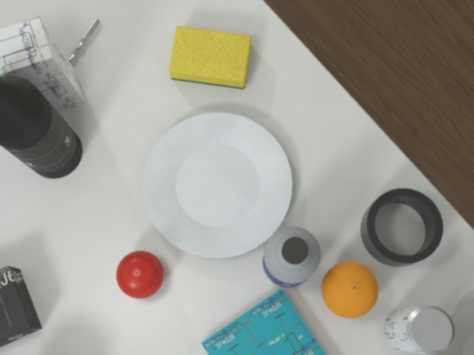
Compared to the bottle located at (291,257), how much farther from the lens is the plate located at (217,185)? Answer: 15.5 cm
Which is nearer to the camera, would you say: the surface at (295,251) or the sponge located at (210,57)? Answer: the surface at (295,251)
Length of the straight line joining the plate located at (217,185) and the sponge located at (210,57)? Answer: 17.6 cm
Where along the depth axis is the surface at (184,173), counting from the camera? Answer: 90.9 cm
